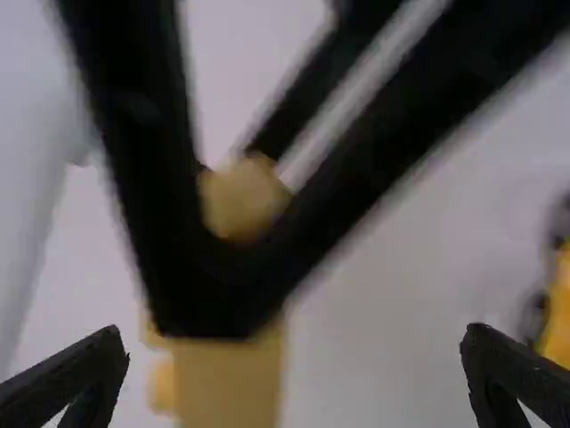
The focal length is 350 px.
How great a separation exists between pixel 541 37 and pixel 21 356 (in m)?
0.446

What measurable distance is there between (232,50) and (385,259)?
0.635 feet

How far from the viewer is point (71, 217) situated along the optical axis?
32.8cm

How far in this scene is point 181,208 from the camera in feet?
0.128

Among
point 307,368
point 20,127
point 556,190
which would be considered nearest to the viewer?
point 556,190

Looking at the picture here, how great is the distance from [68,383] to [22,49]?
0.353m

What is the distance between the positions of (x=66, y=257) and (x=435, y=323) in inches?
12.66

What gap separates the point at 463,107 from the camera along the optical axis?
3.7 centimetres

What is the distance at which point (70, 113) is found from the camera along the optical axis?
0.351 metres

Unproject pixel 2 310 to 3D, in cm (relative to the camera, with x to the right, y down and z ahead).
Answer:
(-29.3, 9.4, 34.7)

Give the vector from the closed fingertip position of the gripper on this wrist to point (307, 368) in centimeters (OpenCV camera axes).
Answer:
(0.9, 5.8, 11.7)

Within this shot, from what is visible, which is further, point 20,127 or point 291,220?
point 20,127

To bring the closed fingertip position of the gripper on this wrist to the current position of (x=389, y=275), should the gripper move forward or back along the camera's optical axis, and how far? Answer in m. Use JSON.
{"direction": "forward", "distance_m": 0.103}

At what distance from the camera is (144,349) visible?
10.60 inches

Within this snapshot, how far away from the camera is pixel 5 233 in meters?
0.332

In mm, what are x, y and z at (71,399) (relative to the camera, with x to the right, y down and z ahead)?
(-47, 39, 73)

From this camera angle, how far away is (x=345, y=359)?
203 mm

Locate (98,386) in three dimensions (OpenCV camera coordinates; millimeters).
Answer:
(-46, 40, 82)

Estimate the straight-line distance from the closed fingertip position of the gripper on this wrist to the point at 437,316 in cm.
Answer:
12.0

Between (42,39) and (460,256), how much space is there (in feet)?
1.278

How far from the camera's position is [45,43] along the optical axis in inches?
12.50

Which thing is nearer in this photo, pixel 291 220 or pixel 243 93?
pixel 291 220

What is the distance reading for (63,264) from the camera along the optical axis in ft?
1.067

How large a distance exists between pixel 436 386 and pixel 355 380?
0.043m

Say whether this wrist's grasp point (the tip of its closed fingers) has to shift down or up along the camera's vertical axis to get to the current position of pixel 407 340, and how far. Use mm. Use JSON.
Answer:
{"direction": "down", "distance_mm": 33}

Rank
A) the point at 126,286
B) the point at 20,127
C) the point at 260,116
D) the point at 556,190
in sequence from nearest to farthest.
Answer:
the point at 556,190 → the point at 260,116 → the point at 126,286 → the point at 20,127
